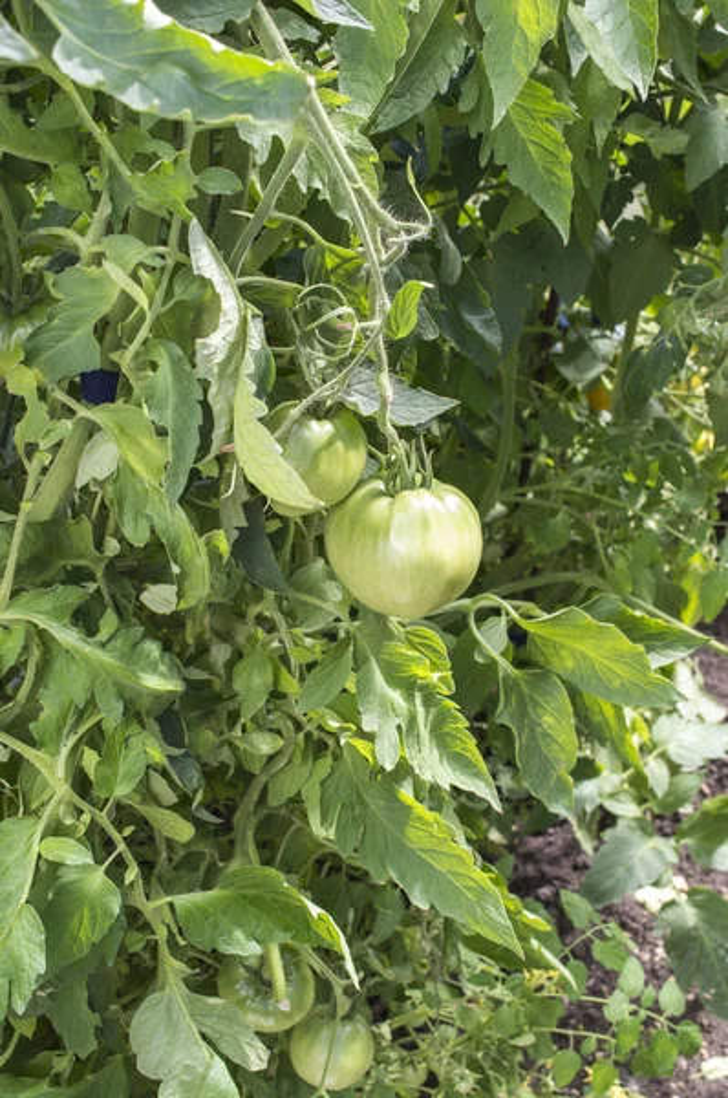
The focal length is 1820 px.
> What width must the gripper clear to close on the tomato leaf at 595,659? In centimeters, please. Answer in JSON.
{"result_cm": 4.1}
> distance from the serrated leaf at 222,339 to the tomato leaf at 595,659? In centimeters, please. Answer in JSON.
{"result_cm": 35.4}
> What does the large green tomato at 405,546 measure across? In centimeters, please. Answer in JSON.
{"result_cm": 7.5}
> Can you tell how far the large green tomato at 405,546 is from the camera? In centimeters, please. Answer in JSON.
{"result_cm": 86.2}
